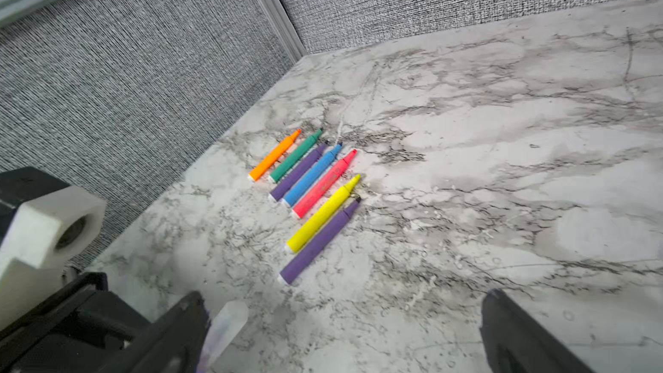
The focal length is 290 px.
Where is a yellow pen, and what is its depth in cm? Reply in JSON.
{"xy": [333, 204], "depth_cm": 35.1}
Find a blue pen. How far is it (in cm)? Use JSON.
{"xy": [327, 159], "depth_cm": 42.2}
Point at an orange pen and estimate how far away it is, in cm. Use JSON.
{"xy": [287, 141], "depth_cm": 51.3}
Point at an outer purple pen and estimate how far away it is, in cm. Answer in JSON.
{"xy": [330, 230], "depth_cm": 32.2}
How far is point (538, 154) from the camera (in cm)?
28.3
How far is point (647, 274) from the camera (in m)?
0.187
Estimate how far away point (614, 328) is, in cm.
17.7
